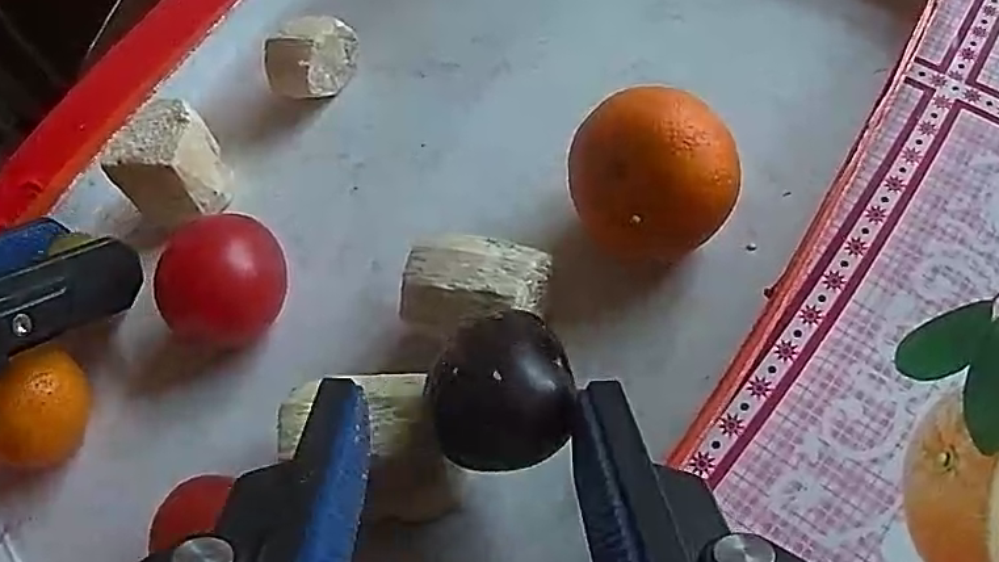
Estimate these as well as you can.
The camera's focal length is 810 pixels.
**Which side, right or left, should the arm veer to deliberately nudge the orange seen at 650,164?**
right

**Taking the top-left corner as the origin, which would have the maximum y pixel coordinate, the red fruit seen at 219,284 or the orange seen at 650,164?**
the red fruit

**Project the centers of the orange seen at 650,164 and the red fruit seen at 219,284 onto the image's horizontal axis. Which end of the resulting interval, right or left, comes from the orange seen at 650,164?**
right

